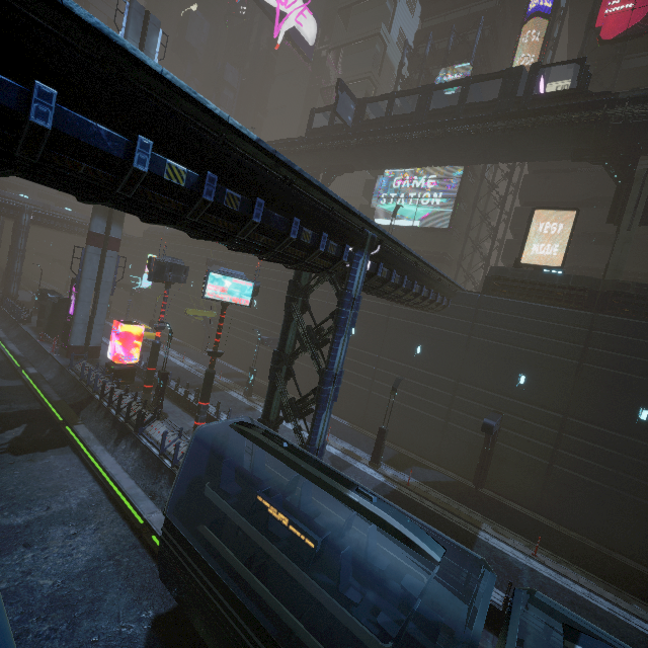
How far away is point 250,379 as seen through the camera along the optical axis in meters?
26.8

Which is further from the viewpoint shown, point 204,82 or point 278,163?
point 204,82

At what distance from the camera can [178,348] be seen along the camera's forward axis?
36844mm

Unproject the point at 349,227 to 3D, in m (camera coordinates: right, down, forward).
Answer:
(0.84, -3.15, 10.56)

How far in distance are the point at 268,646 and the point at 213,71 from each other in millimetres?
81021

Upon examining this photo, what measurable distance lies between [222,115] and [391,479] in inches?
753

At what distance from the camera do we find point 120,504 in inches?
525

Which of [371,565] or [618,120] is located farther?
[618,120]

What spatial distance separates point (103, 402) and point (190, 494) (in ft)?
44.7

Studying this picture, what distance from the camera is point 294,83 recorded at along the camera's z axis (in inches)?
2149

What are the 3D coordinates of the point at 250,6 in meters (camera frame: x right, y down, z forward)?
(-14.37, -62.15, 63.44)

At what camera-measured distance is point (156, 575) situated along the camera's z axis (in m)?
10.9

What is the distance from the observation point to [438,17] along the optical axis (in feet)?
122

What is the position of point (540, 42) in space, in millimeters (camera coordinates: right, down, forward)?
(26688, -34812, 40000)

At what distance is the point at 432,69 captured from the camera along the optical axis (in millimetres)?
37125

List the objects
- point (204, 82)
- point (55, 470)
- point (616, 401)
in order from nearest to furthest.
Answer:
point (55, 470)
point (616, 401)
point (204, 82)

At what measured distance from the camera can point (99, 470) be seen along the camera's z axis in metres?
15.1

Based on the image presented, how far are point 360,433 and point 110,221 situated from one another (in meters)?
25.5

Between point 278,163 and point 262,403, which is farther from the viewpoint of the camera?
point 262,403

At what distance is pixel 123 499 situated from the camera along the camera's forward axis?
13617 mm

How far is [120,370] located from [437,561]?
23.5 m

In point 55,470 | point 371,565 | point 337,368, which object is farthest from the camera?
point 55,470

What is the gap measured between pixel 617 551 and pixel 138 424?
26044 mm
